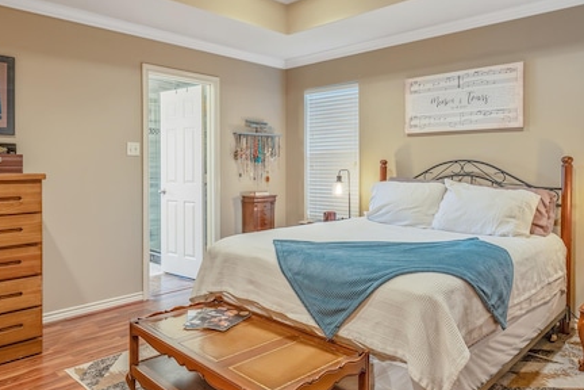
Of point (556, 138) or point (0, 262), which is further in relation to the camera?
point (556, 138)

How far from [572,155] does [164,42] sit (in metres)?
3.55

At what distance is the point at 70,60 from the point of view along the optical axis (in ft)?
11.5

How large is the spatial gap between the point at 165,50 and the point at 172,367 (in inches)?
117

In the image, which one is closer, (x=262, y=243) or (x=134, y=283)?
(x=262, y=243)

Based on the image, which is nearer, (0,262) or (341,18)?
(0,262)

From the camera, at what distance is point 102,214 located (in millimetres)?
3775

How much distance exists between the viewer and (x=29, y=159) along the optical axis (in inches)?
130

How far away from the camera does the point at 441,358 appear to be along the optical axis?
182cm

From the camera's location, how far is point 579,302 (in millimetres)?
3363

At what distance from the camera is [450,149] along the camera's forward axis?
4.00 metres

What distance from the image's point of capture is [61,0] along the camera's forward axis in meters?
3.27

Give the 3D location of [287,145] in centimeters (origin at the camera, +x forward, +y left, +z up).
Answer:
(538, 6, 60)

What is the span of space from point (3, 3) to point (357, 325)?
3242 mm

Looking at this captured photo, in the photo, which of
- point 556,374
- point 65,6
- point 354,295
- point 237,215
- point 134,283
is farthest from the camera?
point 237,215

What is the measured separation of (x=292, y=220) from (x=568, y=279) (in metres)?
2.91

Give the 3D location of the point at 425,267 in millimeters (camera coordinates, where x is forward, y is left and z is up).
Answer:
(2103, -614, -332)

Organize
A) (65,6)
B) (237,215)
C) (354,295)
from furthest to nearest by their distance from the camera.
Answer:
(237,215) > (65,6) > (354,295)

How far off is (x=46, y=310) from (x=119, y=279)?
624 mm

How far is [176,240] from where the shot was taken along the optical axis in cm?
513

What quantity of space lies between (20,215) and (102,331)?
106cm

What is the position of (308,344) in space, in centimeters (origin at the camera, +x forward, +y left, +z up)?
(207, -7, -68)

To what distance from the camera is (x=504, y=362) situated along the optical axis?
7.77 feet
